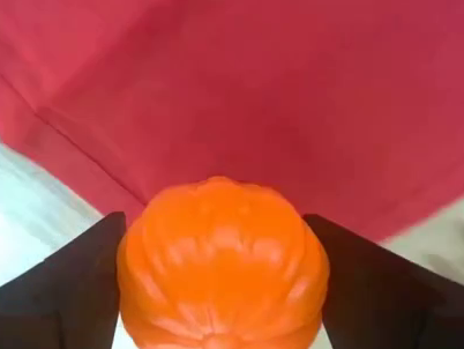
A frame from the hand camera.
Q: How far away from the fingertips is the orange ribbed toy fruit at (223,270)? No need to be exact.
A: 0.03 metres
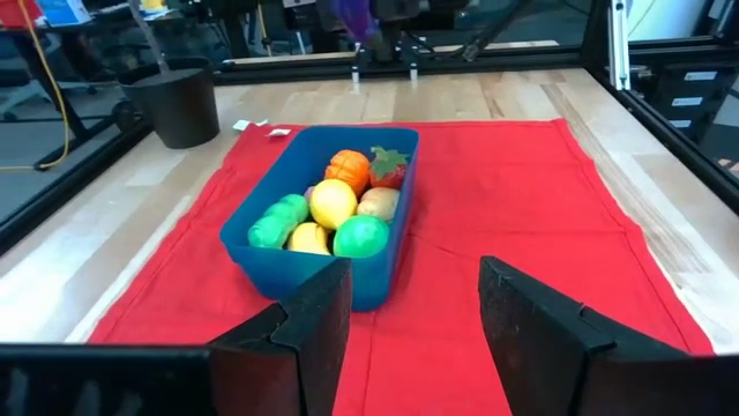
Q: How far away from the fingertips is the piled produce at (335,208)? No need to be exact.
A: 0.22 metres
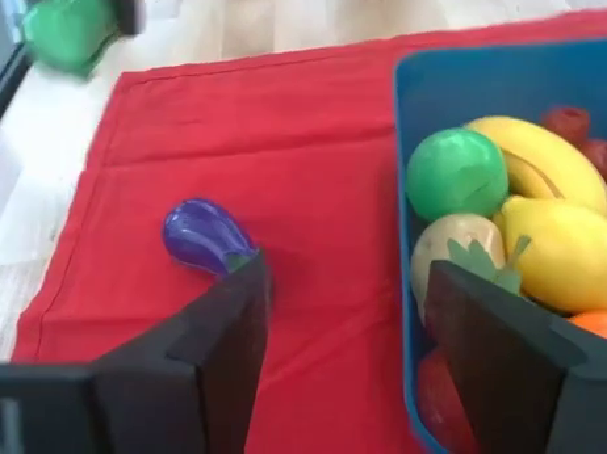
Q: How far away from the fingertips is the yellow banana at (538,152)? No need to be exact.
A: 0.15 metres
